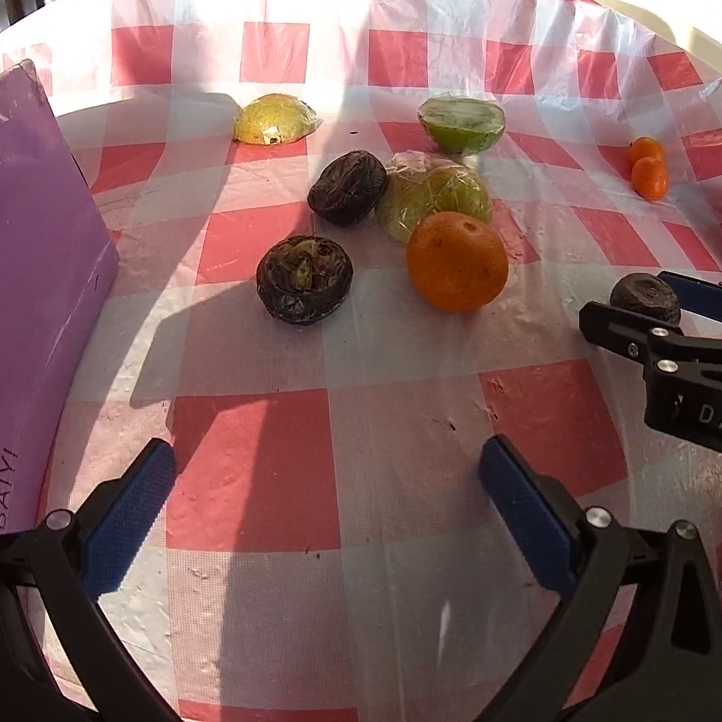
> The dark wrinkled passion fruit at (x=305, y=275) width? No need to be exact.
The dark wrinkled passion fruit at (x=305, y=275): about 0.04 meters.
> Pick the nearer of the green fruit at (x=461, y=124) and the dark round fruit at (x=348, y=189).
It's the dark round fruit.
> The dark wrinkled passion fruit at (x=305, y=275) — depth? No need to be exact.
Depth: 0.13 meters.
